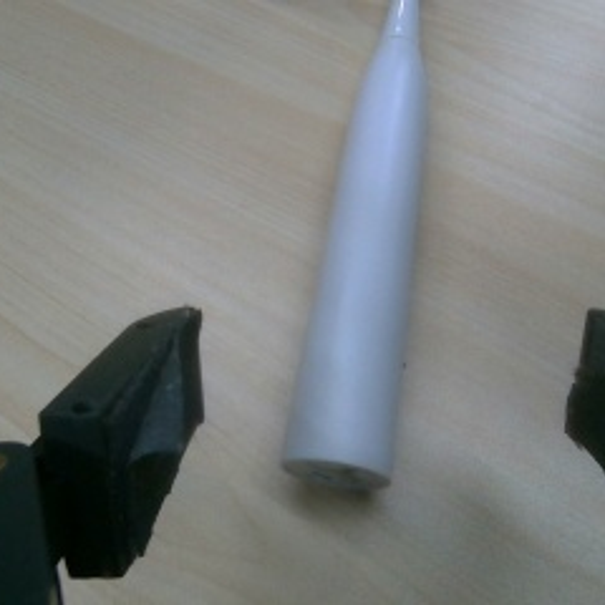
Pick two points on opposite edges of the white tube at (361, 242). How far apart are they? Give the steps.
True span ≈ 2.5 cm
Edges: (328, 239), (413, 247)
Span in pixels = sqrt((413 - 328)^2 + (247 - 239)^2) = 85 px
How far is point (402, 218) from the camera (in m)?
0.160
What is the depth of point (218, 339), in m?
0.160
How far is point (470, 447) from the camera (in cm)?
14.4
